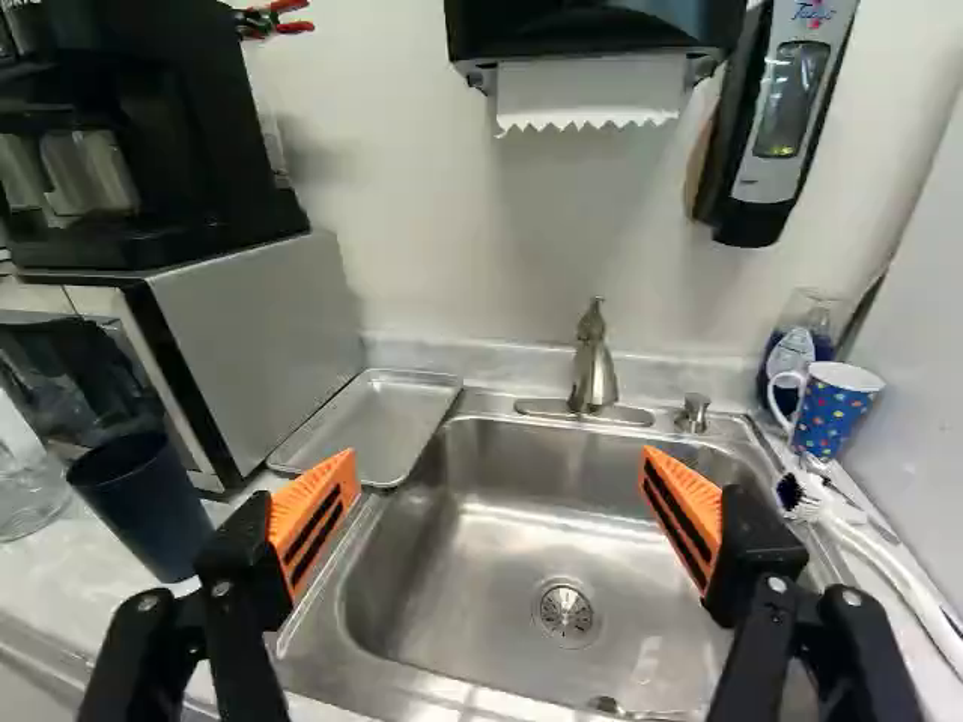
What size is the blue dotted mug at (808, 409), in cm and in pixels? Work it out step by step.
Physical size ≈ 13.0 cm
Edges: (790, 436), (842, 363)
Apparent size = √((842 - 790)² + (436 - 363)²) = 90 px
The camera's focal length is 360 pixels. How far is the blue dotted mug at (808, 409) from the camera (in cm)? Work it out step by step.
Distance = focal length · physical size / apparent size = 360 · 13.0 / 90 = 52.0 cm
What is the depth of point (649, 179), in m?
0.580
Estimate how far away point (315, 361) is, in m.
0.640
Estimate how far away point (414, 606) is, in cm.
56.5
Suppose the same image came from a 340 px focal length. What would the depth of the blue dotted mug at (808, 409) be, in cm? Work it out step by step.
Distance = focal length · physical size / apparent size = 340 · 13.0 / 90 = 49.1 cm
